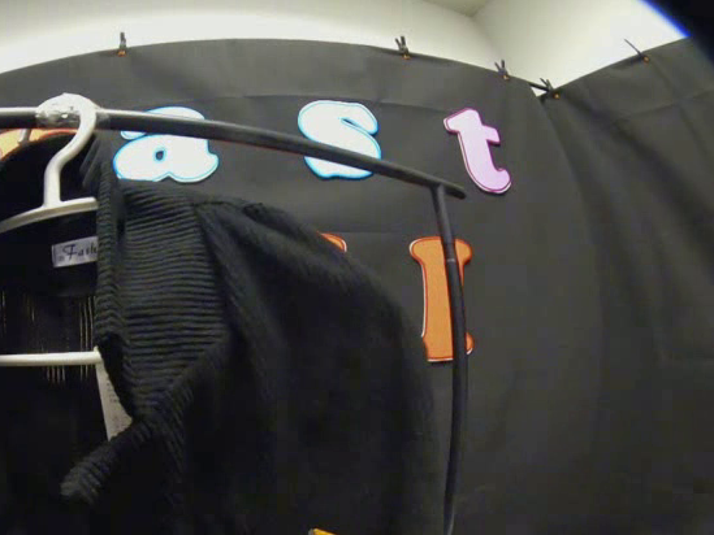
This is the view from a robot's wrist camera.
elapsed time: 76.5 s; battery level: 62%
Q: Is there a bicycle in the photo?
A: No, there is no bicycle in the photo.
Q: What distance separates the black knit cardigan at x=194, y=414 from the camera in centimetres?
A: 16.0 cm.
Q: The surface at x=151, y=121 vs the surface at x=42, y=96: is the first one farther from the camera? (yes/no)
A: No.
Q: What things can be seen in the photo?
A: A dark ribbed garment on a white hanger, a black rack, colourful letters, black sheeting and some clips are in view.
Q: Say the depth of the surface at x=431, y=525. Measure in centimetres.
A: 17.5 cm.
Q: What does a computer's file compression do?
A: It makes files take up less storage space.
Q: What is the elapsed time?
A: 76.5 seconds
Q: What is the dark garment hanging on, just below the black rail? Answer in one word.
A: Hanger
